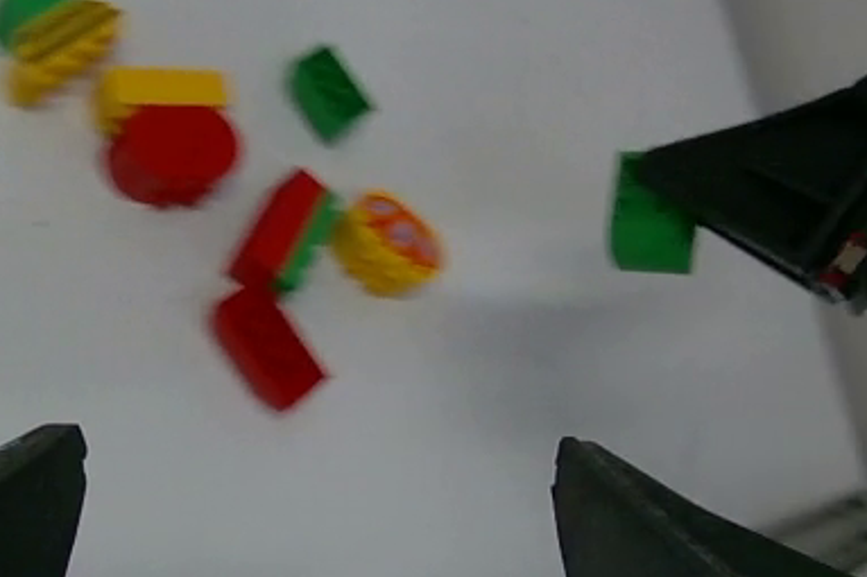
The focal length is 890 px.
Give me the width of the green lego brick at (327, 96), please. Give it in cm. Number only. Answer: 4.7
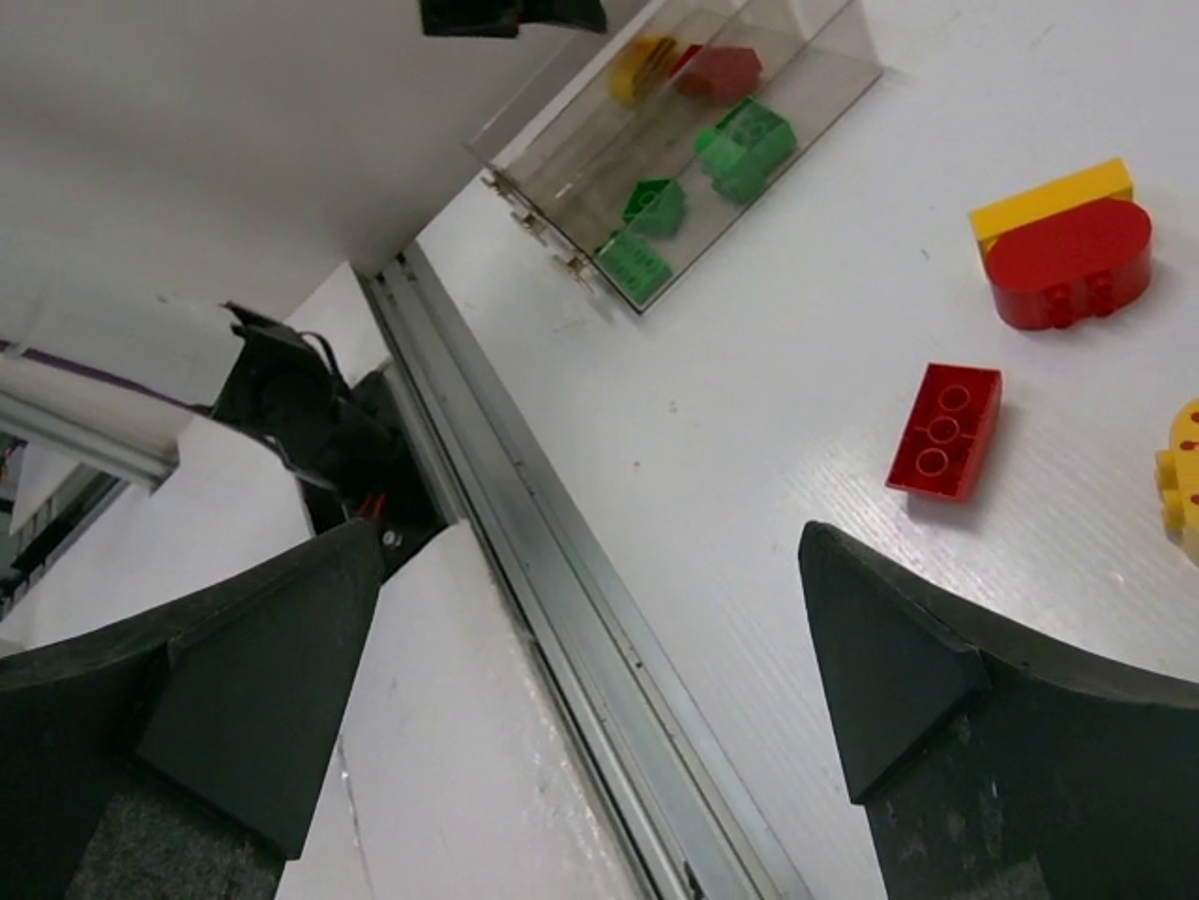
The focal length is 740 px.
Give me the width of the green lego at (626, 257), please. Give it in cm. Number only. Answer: 3.1
